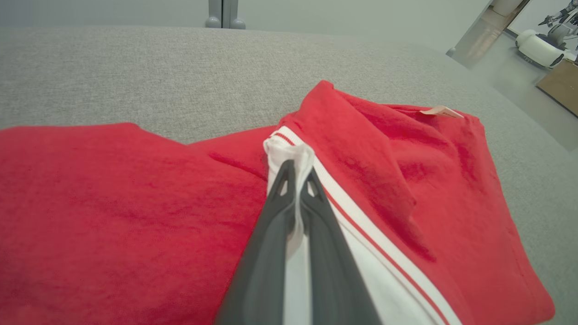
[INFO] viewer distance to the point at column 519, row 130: 326 mm
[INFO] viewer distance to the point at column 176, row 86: 191 mm
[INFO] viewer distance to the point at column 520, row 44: 2413 mm
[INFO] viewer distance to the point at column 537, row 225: 214 mm
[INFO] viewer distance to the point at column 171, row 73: 200 mm
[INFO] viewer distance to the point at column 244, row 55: 252 mm
